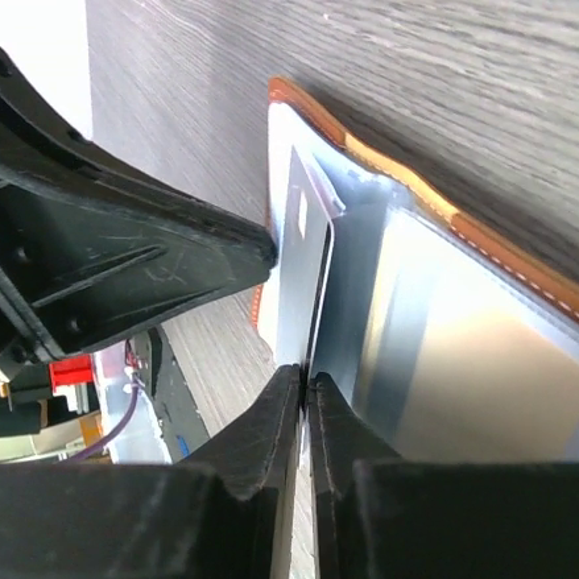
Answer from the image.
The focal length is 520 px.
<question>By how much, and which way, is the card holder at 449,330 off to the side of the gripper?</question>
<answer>3.1 cm right.</answer>
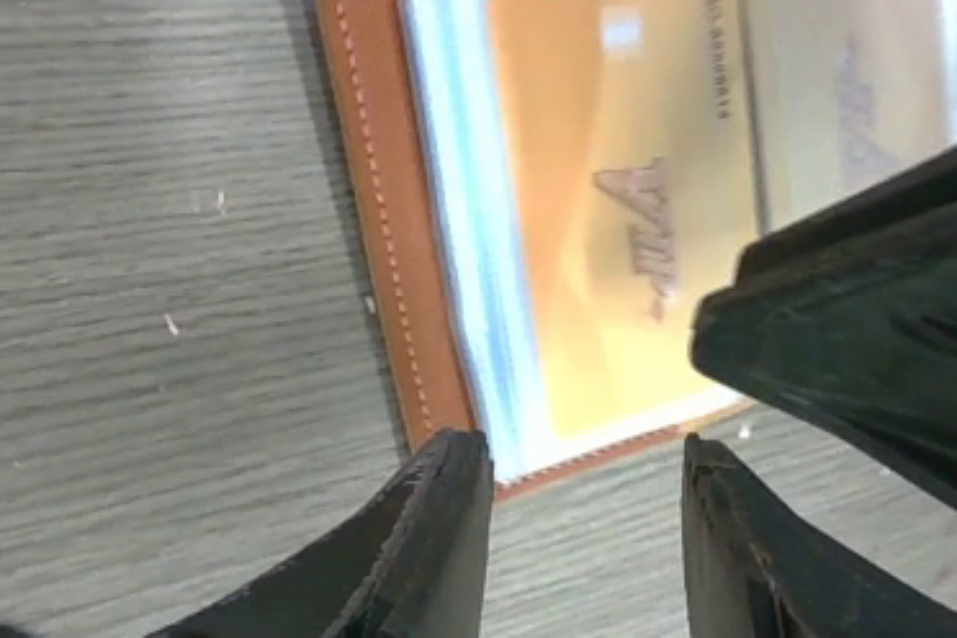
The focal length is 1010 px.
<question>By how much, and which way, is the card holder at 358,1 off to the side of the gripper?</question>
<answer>3.8 cm left.</answer>
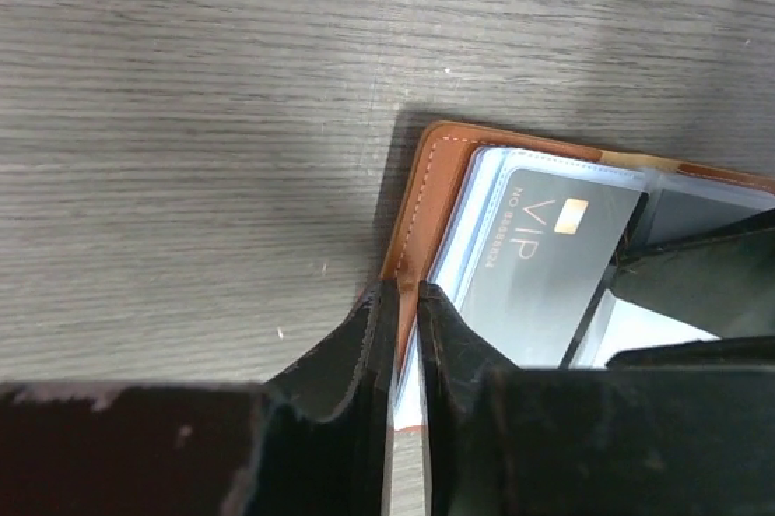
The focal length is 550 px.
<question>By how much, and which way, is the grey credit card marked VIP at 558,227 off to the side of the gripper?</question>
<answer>4.5 cm right.</answer>
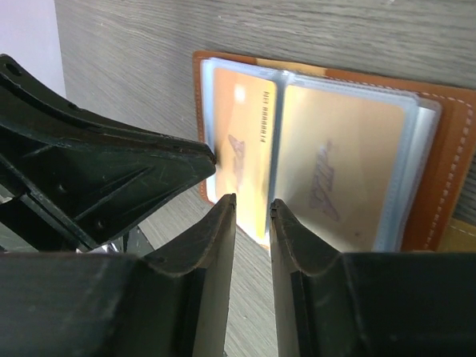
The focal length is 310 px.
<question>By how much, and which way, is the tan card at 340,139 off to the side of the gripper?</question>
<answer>3.5 cm right.</answer>
